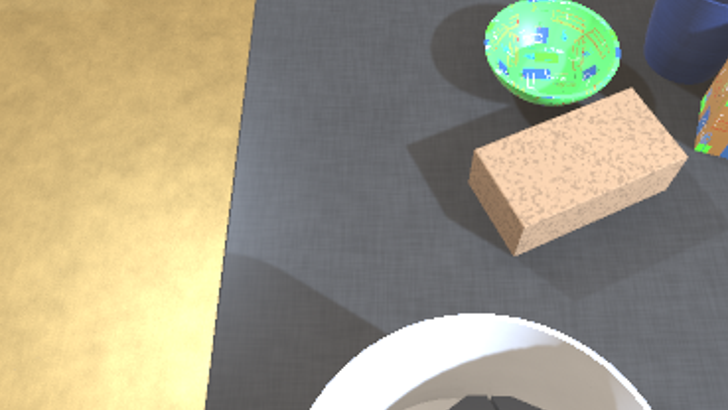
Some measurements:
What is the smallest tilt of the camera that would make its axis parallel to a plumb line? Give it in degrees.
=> 31 degrees.
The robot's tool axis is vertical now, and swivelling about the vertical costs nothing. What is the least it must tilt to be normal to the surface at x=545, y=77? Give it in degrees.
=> 0 degrees.
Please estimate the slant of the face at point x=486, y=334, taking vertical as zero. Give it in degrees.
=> 1 degree.
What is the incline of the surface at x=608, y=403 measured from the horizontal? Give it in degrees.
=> 89 degrees.
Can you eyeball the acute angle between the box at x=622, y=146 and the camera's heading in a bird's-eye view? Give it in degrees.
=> 71 degrees.
